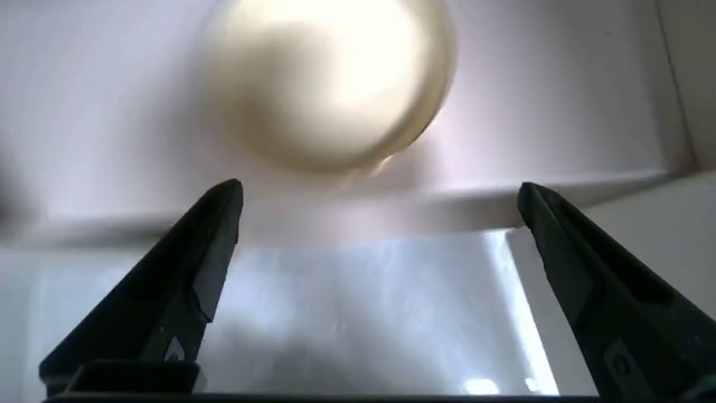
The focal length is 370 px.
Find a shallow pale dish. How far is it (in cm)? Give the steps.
Position in the image: (331, 72)
Endpoints: (215, 85), (449, 85)
Apparent span = 449 - 215 = 234 px
True span ≈ 17.2 cm
Depth = focal length × true span / apparent span = 370 × 17.2 / 234 = 27.2 cm
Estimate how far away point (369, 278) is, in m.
0.628
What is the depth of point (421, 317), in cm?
61.3
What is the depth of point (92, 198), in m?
0.267
